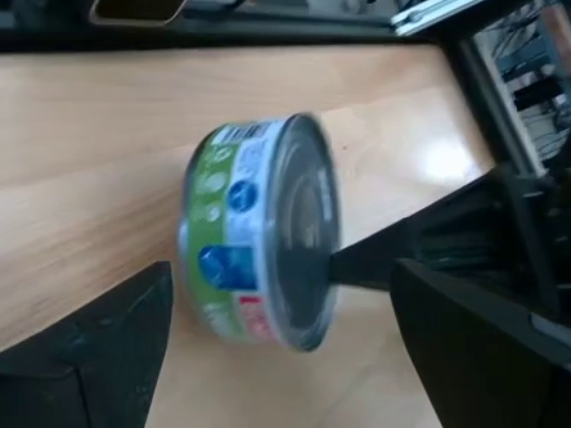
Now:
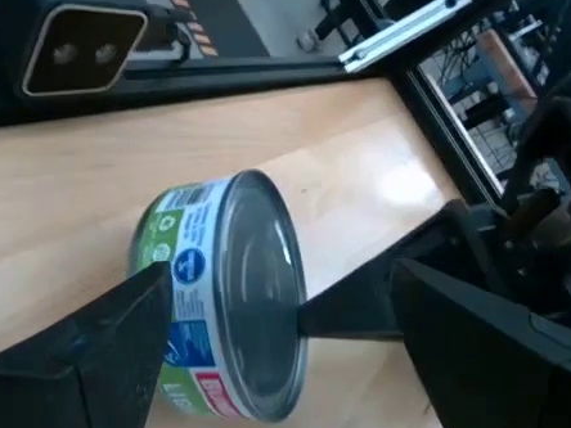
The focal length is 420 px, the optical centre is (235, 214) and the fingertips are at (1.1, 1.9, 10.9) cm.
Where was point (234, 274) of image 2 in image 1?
[281, 211]
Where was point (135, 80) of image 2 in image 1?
[192, 19]
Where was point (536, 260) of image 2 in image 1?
out of view
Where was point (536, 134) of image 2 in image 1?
out of view
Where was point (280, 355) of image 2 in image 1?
[313, 294]
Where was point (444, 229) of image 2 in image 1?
[488, 193]
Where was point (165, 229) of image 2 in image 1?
[220, 160]
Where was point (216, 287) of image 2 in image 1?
[266, 219]
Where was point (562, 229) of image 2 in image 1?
out of view
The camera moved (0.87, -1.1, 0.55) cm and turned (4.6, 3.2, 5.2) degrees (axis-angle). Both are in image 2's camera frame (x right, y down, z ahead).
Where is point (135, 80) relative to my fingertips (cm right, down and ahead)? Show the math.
Same point in image 1: (192, 19)
Lens distortion: small
Corrected for the turn = (192, 19) rotated by (-4.6, -3.2, -5.2) degrees = (154, 63)
Shift in x = 154 - 135 = 19 px
Pixels from centre = 154 - 235 = -81 px
Depth = (focal length · move right - pixels from centre · move ahead) / shift = (420 · 0.87 - (-81) · 0.55) / 19 = (365.4 - (-44.55)) / 19 = 409.95 / 19 = 21.6 cm
Right of the camera = (x - centre x) · depth / focal length = (135 - 235) · 21.6 / 420 = -5.1 cm
Down from the camera = (y - centre y) · depth / focal length = (80 - 214) · 21.6 / 420 = -6.9 cm
From the fingertips = (right, down, depth) - fingertips = (-5.1, -6.9, 21.6) - (1.1, 1.9, 10.9) = (-6.2, -8.8, 10.7) cm
Between the fingers? no
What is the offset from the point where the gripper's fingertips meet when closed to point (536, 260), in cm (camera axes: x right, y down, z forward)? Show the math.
Same point in image 1: out of view, so can't triangulate
Depth by eye ≈ 13.7 cm
Right of the camera ≈ 10.0 cm
Down from the camera ≈ 1.5 cm
From the fingertips = (right, down, depth) - fingertips = (10.0, 1.5, 13.7) - (1.1, 1.9, 10.9) = (8.9, -0.4, 2.8) cm
Between the fingers? no
